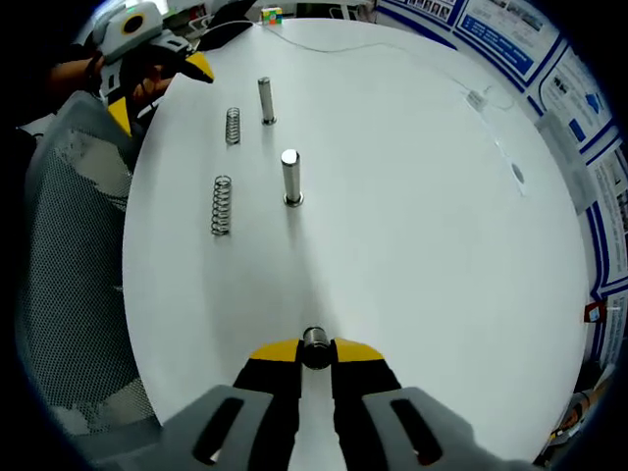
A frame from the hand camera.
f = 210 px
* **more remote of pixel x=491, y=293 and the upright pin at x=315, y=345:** Pixel x=491, y=293.
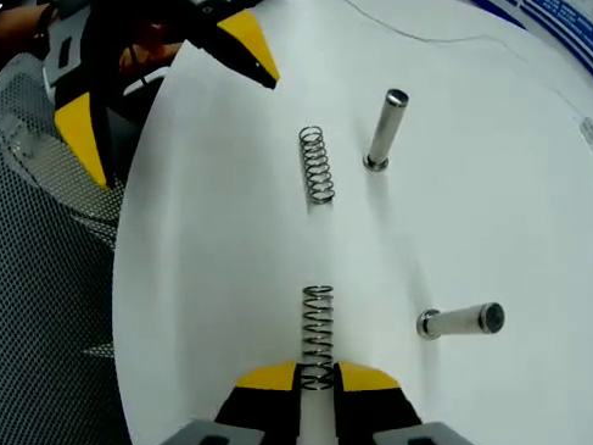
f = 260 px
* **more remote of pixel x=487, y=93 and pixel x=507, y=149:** Pixel x=487, y=93.
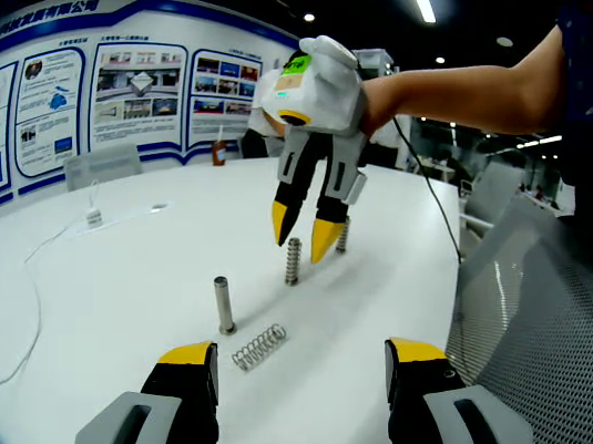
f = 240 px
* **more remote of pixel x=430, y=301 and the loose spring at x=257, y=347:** Pixel x=430, y=301.
